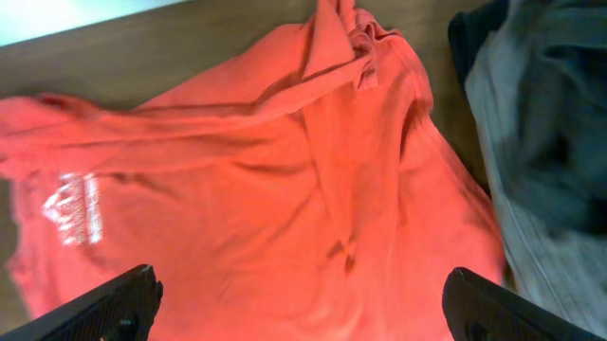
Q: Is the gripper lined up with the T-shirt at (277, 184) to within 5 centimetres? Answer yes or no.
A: No
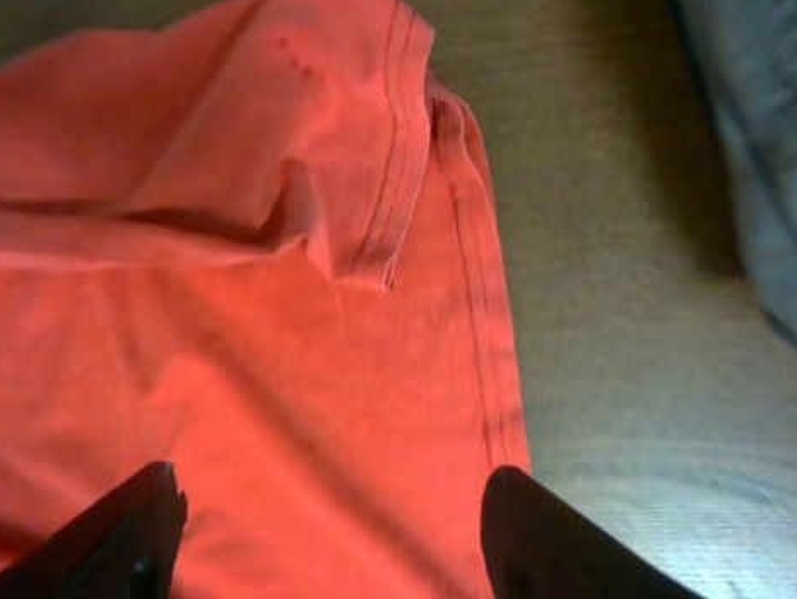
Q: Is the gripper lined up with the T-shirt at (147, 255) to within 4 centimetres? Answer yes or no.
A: No
